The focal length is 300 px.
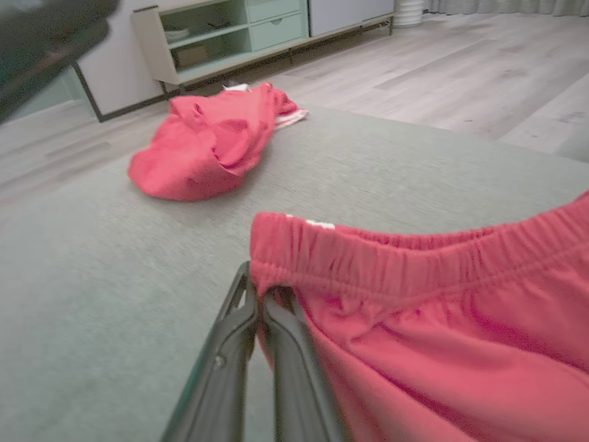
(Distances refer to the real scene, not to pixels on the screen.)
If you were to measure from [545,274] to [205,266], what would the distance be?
0.181 metres

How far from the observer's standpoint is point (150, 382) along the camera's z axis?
0.492 feet

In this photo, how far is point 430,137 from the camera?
33.1cm

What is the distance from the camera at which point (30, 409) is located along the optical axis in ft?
0.484

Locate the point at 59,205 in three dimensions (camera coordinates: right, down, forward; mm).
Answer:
(-278, -20, 328)

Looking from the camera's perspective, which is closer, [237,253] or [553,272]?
[553,272]

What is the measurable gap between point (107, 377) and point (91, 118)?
234.7 centimetres

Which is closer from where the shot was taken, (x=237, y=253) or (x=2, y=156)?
(x=237, y=253)

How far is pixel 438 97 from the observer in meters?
1.447

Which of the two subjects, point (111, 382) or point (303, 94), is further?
point (303, 94)

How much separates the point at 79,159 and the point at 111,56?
714 millimetres

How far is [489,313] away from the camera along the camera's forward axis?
0.420ft

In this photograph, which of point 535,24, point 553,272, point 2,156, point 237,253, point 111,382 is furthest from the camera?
point 535,24

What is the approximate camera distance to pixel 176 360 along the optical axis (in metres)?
0.157

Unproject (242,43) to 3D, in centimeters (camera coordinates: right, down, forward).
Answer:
(-32.8, -109.4, 192.5)

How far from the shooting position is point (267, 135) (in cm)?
30.7

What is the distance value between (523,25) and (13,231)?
3.212 meters

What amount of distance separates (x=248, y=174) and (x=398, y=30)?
3.082 meters

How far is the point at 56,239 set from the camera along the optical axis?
271 millimetres

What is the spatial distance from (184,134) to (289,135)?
12.5cm

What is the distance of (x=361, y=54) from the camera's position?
2260mm

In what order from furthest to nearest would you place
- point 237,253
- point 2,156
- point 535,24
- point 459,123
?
point 535,24
point 2,156
point 459,123
point 237,253

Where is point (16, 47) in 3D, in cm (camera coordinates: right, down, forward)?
(-11.8, -7.5, 11.7)
